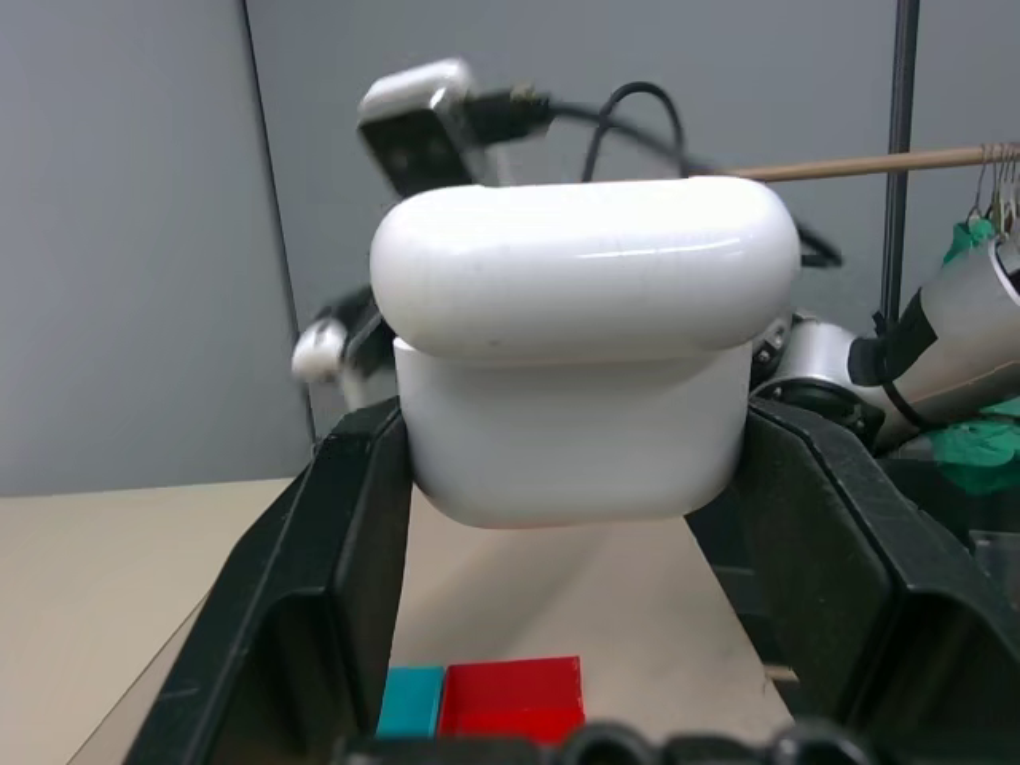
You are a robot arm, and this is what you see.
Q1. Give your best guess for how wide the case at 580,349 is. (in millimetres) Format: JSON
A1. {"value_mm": 48}

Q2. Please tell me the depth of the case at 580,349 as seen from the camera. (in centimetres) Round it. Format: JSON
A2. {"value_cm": 8}

